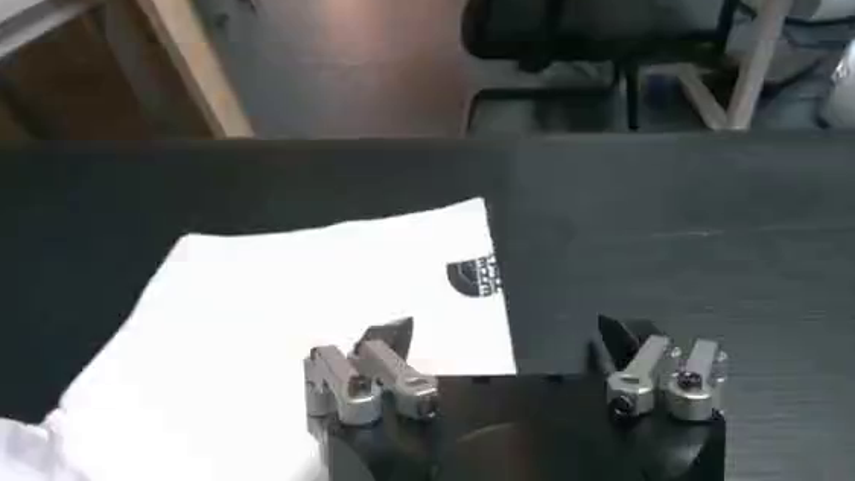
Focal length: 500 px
Q1. In this image, is the small dark logo narrower than 40 mm?
A1. yes

Q2. Tell me the distance from the viewpoint to the small dark logo.
A2. 260 mm

